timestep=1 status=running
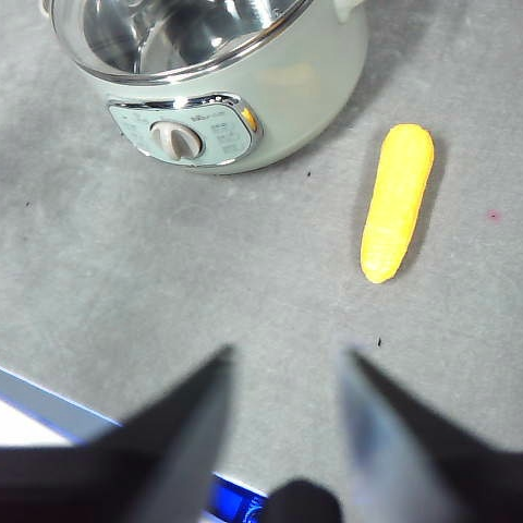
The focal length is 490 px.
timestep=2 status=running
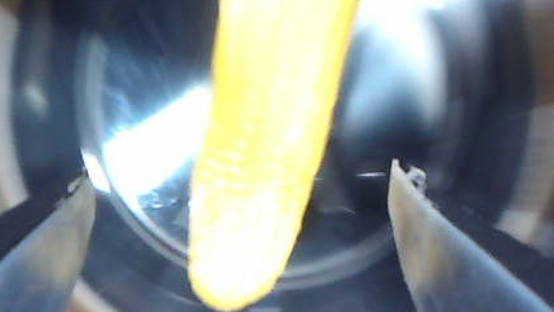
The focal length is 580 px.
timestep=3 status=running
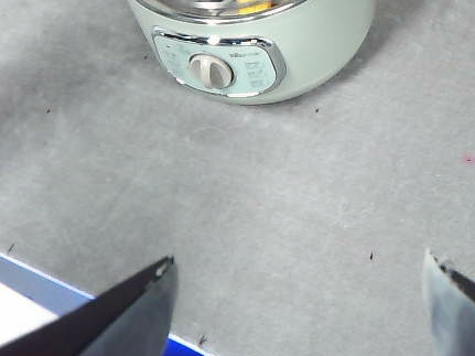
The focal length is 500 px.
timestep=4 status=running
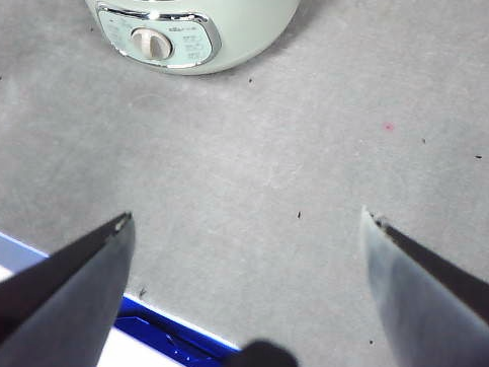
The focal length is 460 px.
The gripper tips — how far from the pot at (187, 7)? 31.6cm
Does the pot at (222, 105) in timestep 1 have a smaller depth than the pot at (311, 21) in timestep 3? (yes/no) Yes
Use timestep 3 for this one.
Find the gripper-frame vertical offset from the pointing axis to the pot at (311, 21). Up 4.0cm
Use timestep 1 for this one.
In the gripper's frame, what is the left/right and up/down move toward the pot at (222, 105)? Left 5.0cm; up 4.9cm
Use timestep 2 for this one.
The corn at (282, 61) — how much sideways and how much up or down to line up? Right 0.9cm; up 1.6cm
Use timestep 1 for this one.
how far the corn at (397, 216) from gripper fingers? 25.5cm
